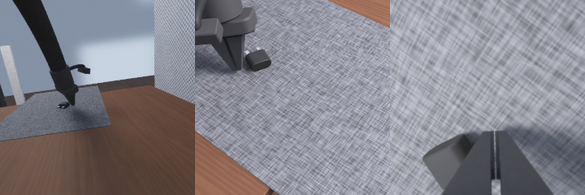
Q: how far away is the charger near (447, 158) from the camera in this shot
Give it in cm. Just the number.
A: 13.8
Q: how far away is the spot at pixel (440, 110) from the camera in this shot
Give it in cm. Just the number.
A: 15.5
Q: how far away is the spot at pixel (470, 131) from the camera in this shot
Give it in cm. Just the number.
A: 15.3
Q: how far away is the spot at pixel (427, 37) from the camera in this shot
Give it in cm. Just the number.
A: 14.2
Q: how far away is the spot at pixel (413, 69) from the camera in this shot
Give it in cm. Just the number.
A: 15.1
